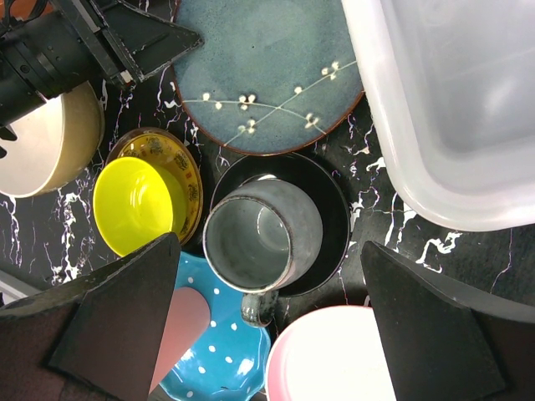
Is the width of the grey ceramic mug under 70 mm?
No
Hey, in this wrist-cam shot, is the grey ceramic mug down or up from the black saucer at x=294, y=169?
down
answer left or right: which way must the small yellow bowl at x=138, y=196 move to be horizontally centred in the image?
right
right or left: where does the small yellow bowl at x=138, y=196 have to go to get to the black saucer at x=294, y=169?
right
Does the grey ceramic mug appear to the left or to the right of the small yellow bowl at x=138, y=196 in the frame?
right
